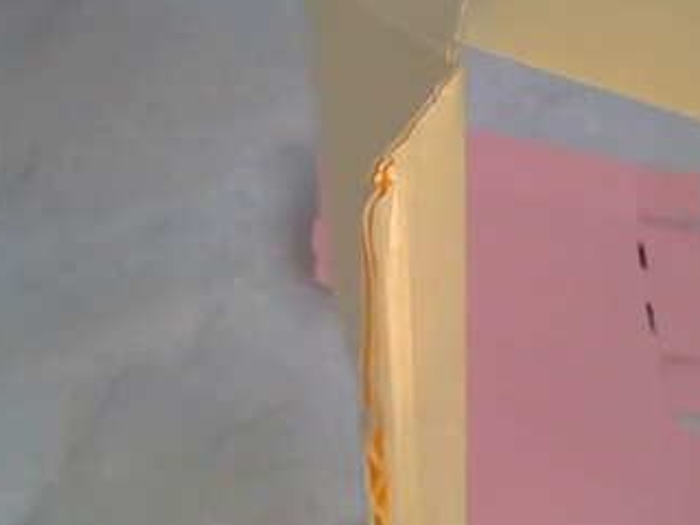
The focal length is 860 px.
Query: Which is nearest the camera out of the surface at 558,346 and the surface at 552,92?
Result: The surface at 558,346
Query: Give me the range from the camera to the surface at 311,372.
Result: Around 0.460m
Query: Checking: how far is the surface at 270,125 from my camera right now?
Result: Around 0.554m
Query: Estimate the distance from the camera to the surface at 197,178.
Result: Around 0.516m
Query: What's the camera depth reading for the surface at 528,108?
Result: Around 0.630m
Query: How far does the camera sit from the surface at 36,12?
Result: Around 0.557m
